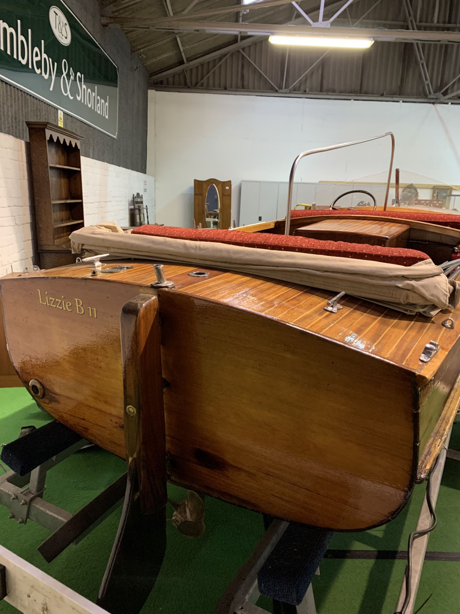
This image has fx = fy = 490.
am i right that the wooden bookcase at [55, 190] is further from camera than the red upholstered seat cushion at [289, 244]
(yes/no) Yes.
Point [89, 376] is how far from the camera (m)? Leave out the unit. 2.04
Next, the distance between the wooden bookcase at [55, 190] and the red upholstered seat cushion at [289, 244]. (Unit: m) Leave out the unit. 3.77
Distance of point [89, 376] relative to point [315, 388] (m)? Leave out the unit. 0.95
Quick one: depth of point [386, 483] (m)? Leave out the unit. 1.67
